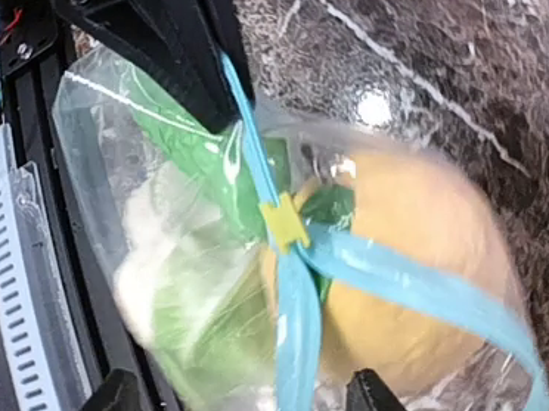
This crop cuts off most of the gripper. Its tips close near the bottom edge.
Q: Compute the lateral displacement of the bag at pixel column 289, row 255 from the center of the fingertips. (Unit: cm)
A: 1.1 centimetres right.
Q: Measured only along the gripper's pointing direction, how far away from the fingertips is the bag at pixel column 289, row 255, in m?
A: About 0.034 metres.
